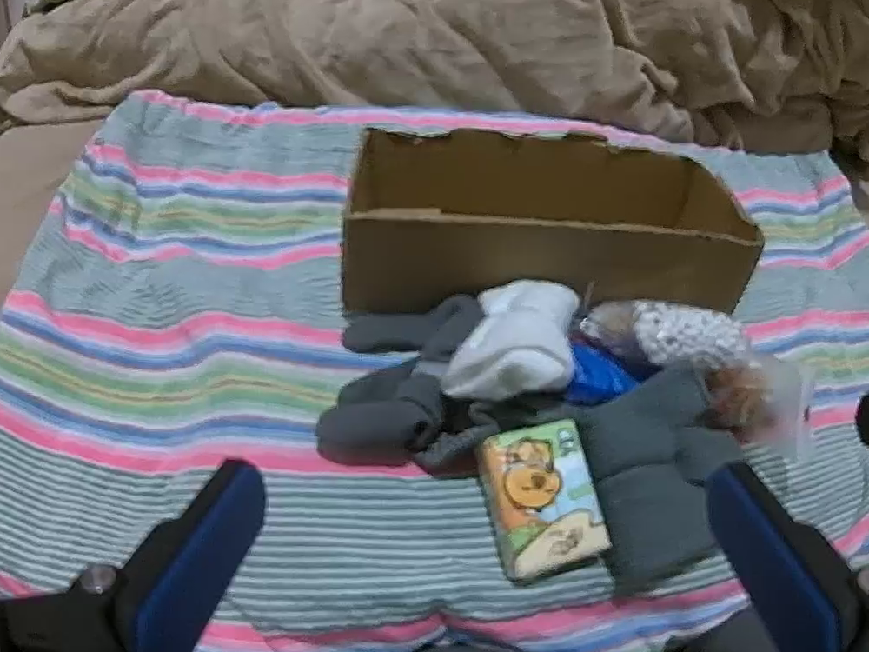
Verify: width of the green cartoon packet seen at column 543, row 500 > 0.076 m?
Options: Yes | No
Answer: No
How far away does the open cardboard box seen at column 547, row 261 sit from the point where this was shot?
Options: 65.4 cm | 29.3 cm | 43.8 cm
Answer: 29.3 cm
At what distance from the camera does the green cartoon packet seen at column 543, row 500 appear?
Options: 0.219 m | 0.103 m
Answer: 0.219 m
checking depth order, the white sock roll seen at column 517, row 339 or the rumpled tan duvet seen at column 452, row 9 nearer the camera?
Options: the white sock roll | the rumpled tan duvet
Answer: the white sock roll
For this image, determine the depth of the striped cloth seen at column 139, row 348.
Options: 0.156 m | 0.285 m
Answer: 0.285 m
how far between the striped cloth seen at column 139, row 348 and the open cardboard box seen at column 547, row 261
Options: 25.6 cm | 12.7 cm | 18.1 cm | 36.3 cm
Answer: 25.6 cm
